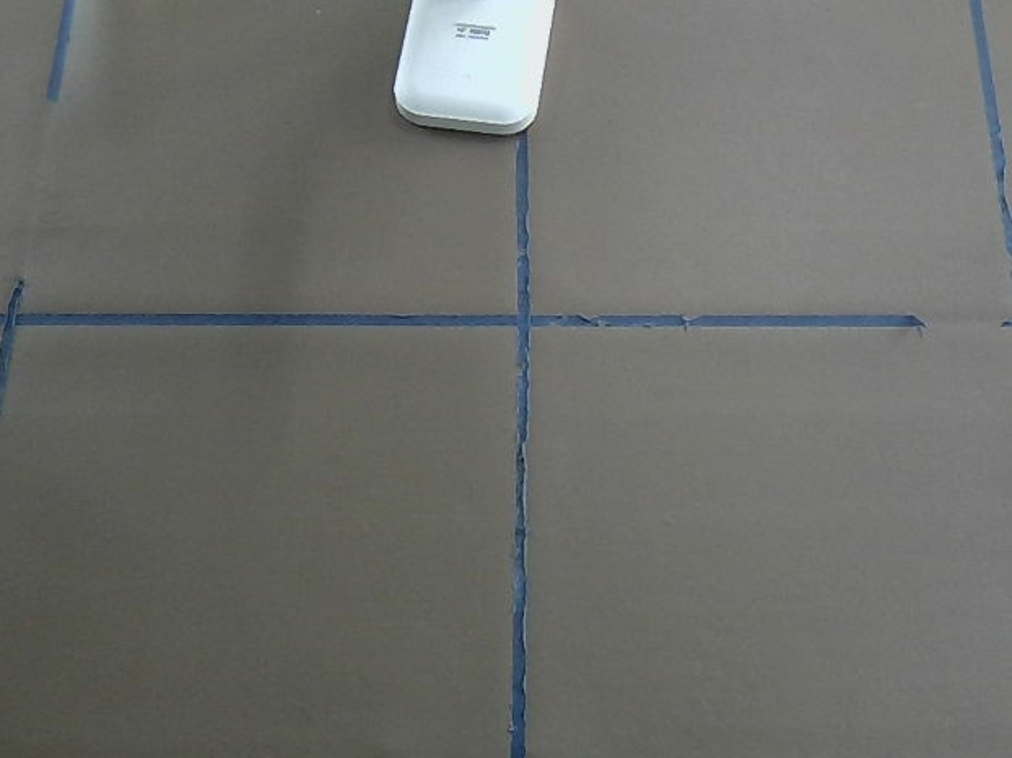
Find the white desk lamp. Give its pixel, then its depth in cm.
(472, 57), 95.7 cm
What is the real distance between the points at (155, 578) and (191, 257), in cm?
26.5
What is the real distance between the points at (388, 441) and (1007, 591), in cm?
46.7
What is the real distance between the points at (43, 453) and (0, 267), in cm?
16.5
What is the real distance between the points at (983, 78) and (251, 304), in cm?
64.9
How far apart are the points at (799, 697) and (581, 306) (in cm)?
33.9
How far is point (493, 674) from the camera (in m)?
0.796
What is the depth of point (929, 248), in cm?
92.7
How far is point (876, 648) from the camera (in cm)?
80.6
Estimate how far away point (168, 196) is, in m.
0.934
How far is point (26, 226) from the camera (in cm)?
92.5
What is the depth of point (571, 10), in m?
1.008
